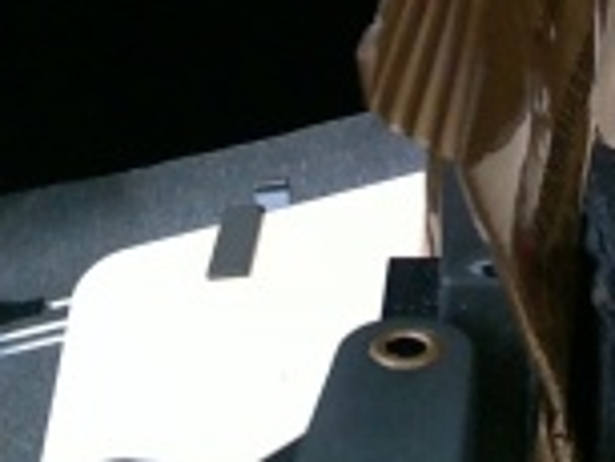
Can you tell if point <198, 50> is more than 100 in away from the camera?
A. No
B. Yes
A
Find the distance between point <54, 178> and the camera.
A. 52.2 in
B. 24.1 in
A
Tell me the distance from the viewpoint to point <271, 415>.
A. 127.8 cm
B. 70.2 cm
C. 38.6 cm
C
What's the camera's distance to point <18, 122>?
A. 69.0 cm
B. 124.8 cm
B
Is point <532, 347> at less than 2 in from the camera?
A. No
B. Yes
A
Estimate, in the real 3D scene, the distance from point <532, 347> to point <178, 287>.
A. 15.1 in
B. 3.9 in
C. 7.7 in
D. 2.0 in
A
